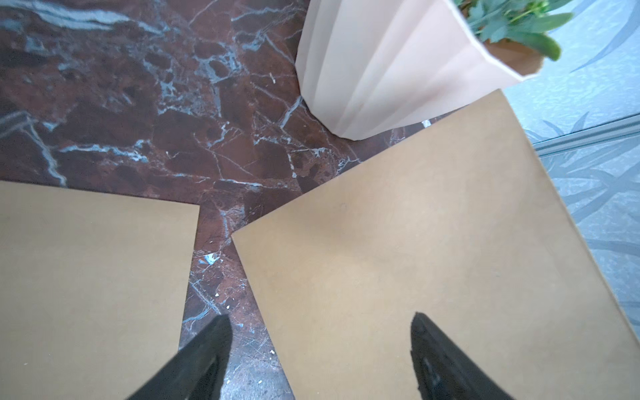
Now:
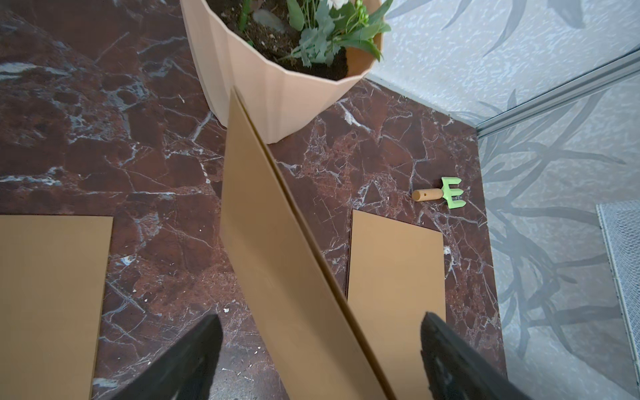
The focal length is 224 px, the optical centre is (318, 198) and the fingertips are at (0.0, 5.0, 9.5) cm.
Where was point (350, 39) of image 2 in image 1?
[515, 30]
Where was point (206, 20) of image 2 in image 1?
out of view
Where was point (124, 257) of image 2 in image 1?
[208, 254]
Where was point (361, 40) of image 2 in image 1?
[532, 33]
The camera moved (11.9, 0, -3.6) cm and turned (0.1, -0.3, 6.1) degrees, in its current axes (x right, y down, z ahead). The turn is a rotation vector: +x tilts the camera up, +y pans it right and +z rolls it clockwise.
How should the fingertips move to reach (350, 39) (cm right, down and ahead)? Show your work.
In image 1: (515, 30)
Lens distortion: small
Corrected for the turn = (515, 30) rotated by (-0.1, 0.3, -6.1) degrees = (498, 10)
Shift in x = 498 - 350 = 148 px
Pixels from centre = 498 - 318 = 180 px
Depth = (focal length × move right - pixels from centre × move ahead) / shift = (224 × 11.9 - 180 × (-3.6)) / 148 = (2665.6 - (-648)) / 148 = 3313.6 / 148 = 22.4 cm
Right of the camera ≈ 3.2 cm
Down from the camera ≈ -14.9 cm
Offset = (right, down, depth) - fingertips = (3.2, -14.9, 22.4) - (0.0, 5.0, 9.5) = (3.2, -19.9, 12.9) cm
If I closed now, would that point be between the fingertips? no
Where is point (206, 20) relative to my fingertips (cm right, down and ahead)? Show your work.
In image 1: out of view, so can't triangulate
Depth ≈ 16.1 cm
Right of the camera ≈ -8.1 cm
Down from the camera ≈ -12.0 cm
Offset = (right, down, depth) - fingertips = (-8.1, -12.0, 16.1) - (0.0, 5.0, 9.5) = (-8.1, -17.0, 6.6) cm
If I closed now, would that point be between the fingertips? no
